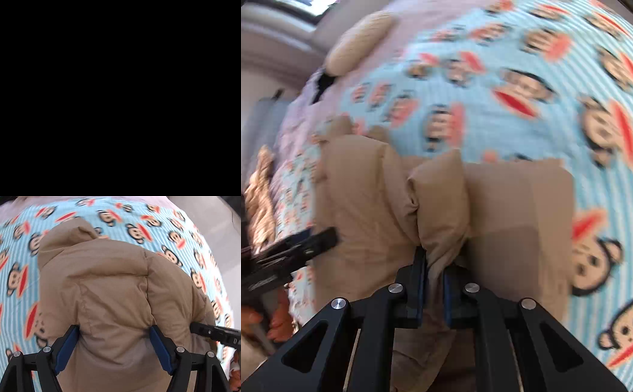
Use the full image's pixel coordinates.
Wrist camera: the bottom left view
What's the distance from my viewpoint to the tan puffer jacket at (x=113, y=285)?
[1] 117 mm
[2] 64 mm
1
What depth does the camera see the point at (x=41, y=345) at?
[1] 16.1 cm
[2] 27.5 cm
1
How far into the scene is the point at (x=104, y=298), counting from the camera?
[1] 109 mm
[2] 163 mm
1
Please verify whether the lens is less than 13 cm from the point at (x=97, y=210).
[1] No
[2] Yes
1
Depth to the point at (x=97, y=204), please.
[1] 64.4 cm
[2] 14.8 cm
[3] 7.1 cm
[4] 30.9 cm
4
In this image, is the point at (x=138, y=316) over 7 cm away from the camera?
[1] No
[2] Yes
2
